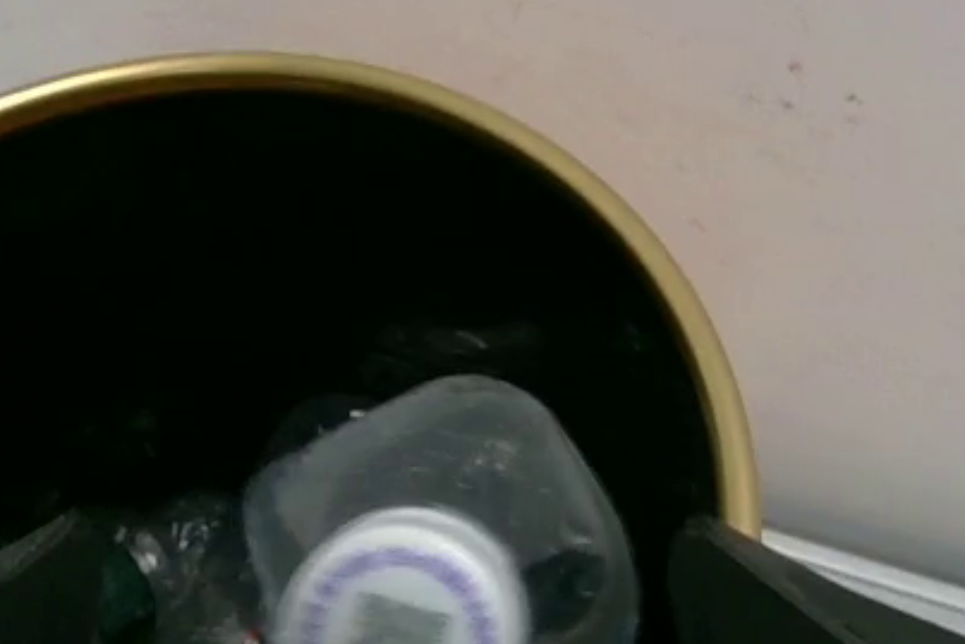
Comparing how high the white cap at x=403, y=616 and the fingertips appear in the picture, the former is lower.
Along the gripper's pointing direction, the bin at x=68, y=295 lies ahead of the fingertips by 11.9 cm.
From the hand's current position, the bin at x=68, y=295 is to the left.
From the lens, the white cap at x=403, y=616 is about 14.1 cm away.
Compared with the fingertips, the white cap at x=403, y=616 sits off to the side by 0.3 cm right.
